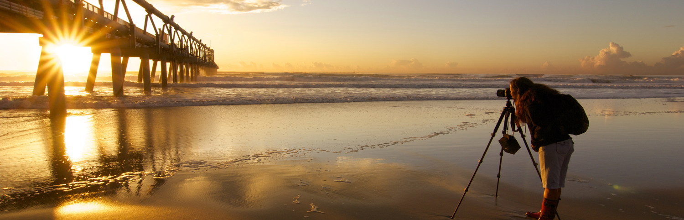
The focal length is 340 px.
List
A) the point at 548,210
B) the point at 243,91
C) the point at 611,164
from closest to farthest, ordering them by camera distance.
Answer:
1. the point at 548,210
2. the point at 611,164
3. the point at 243,91

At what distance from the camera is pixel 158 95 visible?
14883mm

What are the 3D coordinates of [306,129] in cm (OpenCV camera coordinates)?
(-74, 41, 702)

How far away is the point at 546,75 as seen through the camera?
2744 inches

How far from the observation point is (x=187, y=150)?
5.07m

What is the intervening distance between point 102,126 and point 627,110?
48.7ft

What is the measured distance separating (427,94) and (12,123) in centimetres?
1605

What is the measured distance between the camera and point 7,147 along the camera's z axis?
5.08m

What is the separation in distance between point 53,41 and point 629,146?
482 inches

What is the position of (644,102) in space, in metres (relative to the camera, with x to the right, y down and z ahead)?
(12.64, -0.30, 14.24)

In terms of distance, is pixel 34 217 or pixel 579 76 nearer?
pixel 34 217

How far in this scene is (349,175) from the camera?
388 cm

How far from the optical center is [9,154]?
4.70 m

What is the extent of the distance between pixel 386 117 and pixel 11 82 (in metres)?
31.3

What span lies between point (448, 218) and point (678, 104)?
16239 mm

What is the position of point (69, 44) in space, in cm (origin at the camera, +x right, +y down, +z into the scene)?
(-786, -189, 984)

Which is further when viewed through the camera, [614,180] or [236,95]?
[236,95]

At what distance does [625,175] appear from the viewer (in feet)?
13.3

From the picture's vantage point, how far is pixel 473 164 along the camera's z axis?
4.50 m

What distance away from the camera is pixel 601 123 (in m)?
8.17

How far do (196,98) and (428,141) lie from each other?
11306 mm

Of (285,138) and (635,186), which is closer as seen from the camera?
(635,186)

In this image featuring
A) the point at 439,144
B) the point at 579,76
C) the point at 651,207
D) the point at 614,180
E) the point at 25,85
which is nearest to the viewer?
the point at 651,207
